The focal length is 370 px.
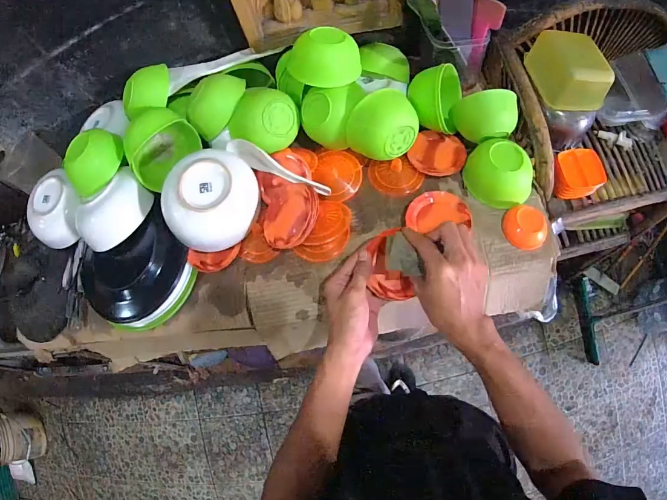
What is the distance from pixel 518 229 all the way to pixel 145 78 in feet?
1.987

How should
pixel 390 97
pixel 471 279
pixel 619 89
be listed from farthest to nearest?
1. pixel 619 89
2. pixel 390 97
3. pixel 471 279

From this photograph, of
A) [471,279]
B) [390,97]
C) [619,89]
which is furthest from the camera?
[619,89]

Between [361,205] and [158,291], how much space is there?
0.331 m

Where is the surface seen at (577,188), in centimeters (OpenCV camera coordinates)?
(39.6, -10.4, 50.5)

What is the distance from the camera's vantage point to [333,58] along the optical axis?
0.469m

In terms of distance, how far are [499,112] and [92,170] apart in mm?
612

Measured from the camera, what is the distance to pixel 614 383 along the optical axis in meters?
1.196

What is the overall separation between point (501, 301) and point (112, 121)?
0.708 m

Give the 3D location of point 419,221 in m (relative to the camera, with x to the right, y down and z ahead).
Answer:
(0.119, -0.040, 0.505)

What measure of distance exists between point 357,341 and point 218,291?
21.6 cm

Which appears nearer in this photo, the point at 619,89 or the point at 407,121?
the point at 407,121

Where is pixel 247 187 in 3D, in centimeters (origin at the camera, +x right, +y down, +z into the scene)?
(-11.9, -8.6, 49.4)

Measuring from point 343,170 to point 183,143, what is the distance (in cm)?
27.3

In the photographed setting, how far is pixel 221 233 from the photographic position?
1.602 feet

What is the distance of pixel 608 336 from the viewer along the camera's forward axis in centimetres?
122.1

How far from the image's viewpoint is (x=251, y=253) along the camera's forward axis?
53.3cm

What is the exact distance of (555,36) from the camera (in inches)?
17.72

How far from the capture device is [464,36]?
0.466 m

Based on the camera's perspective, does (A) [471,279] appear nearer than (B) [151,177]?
Yes

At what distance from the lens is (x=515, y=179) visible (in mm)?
483

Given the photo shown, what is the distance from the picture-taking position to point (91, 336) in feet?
1.728
